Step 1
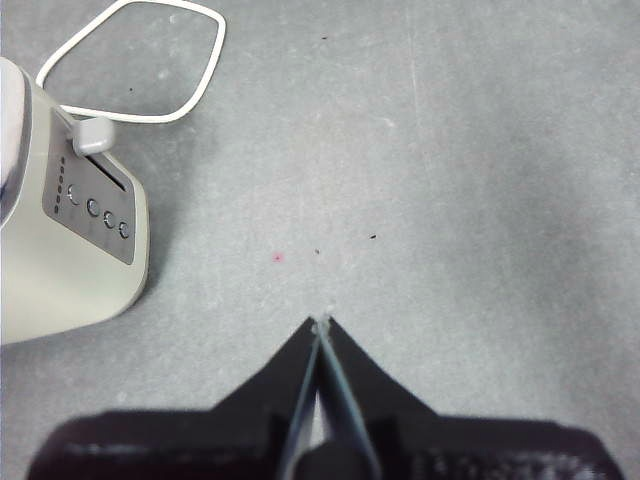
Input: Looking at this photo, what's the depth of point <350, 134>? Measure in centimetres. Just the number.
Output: 44.7
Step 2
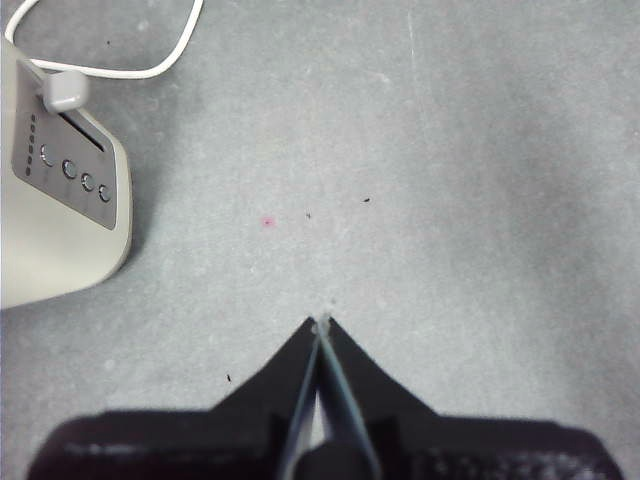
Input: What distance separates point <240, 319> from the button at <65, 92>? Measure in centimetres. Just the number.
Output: 20.2
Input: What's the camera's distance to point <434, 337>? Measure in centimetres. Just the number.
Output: 34.8
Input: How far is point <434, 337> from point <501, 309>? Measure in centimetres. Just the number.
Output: 5.6
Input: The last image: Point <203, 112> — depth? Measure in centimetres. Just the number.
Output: 43.3
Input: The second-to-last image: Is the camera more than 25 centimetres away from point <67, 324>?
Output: Yes
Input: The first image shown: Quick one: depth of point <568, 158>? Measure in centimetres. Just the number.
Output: 40.7
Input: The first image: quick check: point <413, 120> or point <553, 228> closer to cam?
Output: point <553, 228>
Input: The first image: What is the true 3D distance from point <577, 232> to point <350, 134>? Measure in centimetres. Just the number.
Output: 22.2
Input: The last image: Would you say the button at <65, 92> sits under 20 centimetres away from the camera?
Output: No
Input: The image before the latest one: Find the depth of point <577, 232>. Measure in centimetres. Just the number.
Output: 38.1
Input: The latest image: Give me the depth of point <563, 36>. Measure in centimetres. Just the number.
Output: 41.3
